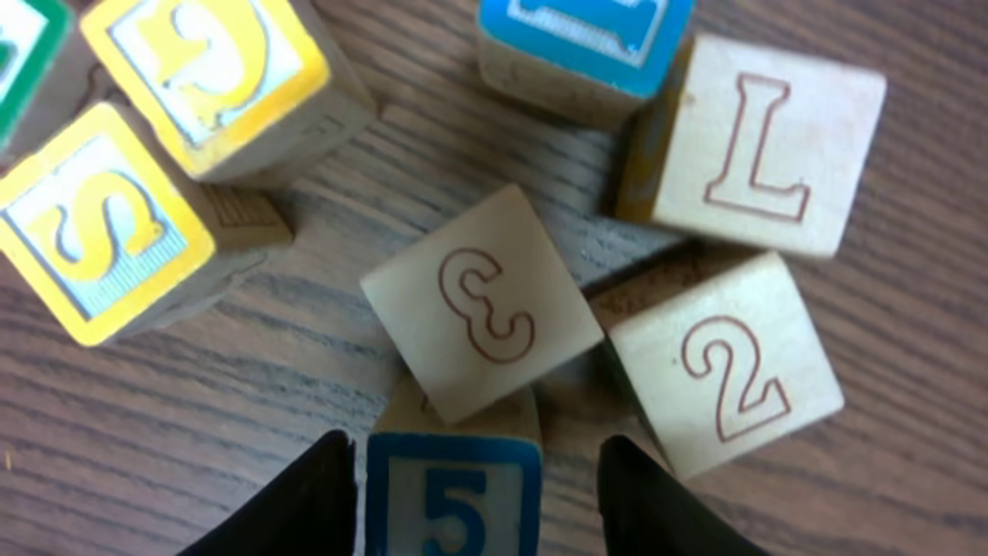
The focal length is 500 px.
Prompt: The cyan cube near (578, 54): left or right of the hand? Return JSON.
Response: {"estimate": "right"}

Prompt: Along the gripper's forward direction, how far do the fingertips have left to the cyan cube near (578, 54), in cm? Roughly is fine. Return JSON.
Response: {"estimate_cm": 1}

